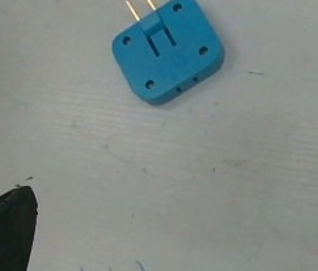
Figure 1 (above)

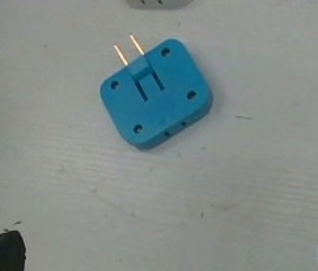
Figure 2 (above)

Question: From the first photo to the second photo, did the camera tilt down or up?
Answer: up

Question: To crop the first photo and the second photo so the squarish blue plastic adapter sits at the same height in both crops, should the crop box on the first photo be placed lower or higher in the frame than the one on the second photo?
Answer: higher

